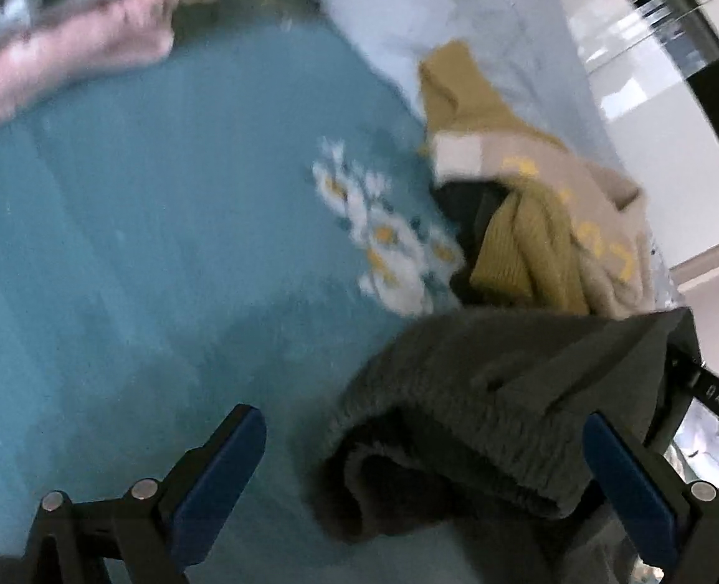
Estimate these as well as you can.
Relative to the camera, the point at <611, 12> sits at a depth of 97 cm.
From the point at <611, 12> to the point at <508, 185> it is 147 cm.
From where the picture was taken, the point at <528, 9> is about 64 cm away.
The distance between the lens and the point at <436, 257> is 37 cm.
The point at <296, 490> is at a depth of 21 cm.
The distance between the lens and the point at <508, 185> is 34 cm.
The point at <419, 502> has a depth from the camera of 24 cm.
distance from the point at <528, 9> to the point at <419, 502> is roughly 96 cm
